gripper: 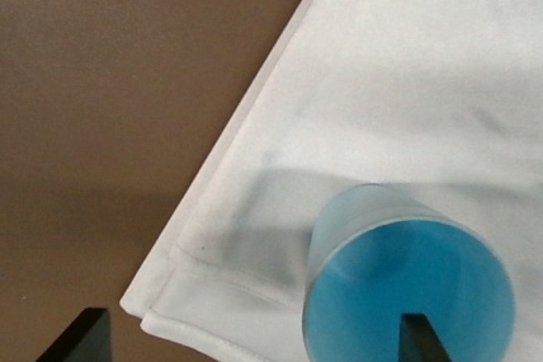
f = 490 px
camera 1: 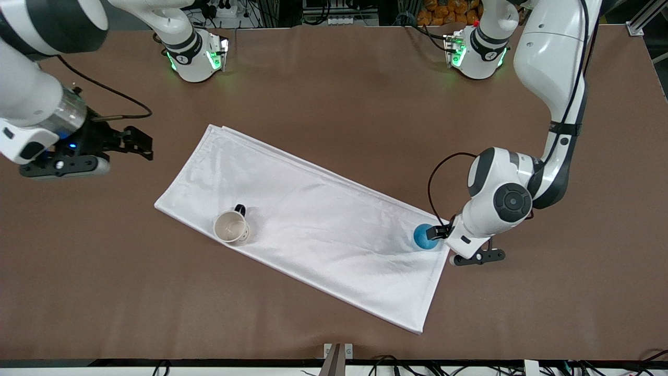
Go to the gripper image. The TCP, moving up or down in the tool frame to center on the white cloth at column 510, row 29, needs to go 11 centimetres up.
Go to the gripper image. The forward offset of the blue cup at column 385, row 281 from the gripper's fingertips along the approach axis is 8 centimetres.
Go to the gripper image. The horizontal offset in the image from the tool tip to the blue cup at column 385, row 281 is 6 centimetres right.
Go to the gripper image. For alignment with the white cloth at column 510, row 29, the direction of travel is right.
